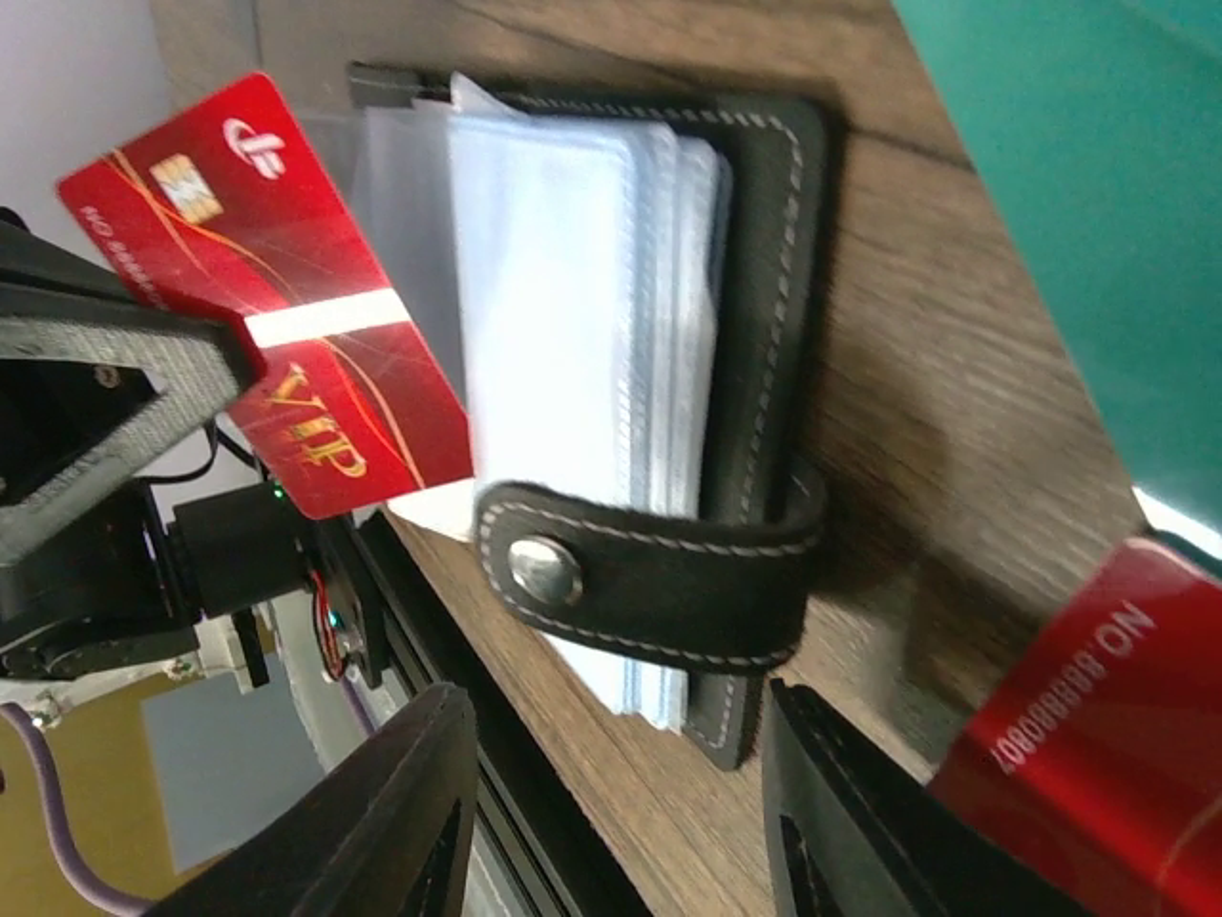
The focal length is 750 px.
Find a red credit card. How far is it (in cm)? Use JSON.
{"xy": [218, 211], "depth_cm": 13.7}
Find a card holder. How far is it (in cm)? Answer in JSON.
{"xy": [701, 597], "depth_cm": 8.4}
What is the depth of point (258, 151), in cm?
12.9
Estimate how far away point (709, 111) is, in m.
0.092
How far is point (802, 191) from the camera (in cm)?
8.5
